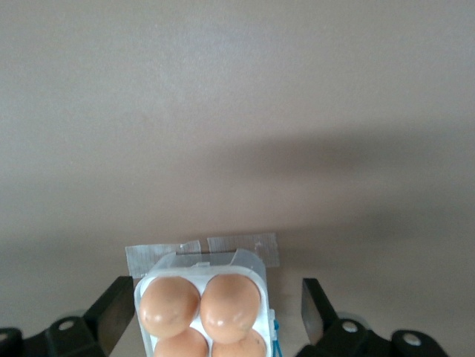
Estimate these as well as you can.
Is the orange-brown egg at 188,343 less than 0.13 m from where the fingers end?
yes
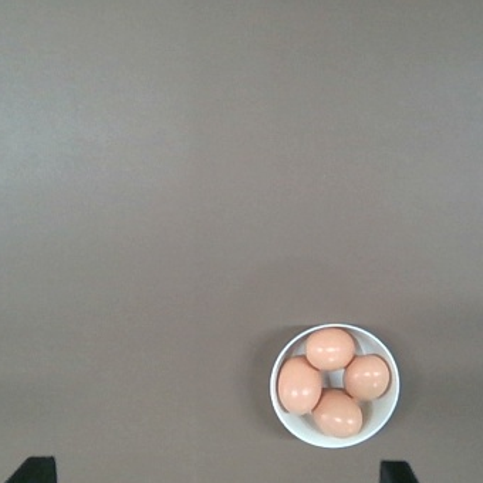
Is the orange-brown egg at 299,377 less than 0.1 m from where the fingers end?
no
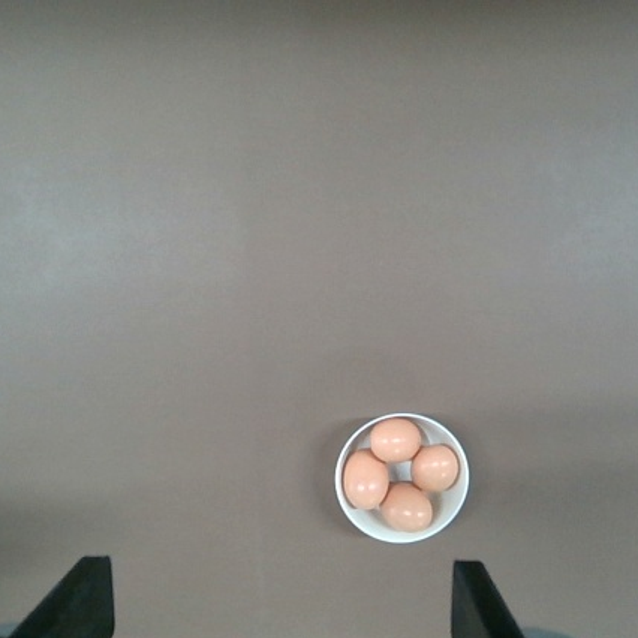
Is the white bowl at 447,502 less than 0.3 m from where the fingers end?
no
